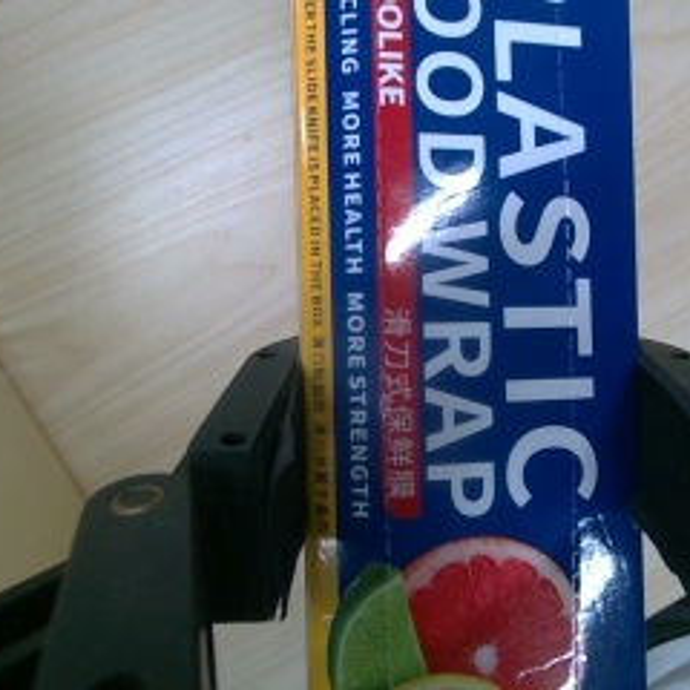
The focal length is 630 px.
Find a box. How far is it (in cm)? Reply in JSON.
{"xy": [467, 150], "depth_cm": 9.4}
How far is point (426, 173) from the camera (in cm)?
9.3
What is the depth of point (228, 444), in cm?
7.3
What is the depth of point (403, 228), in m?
0.092
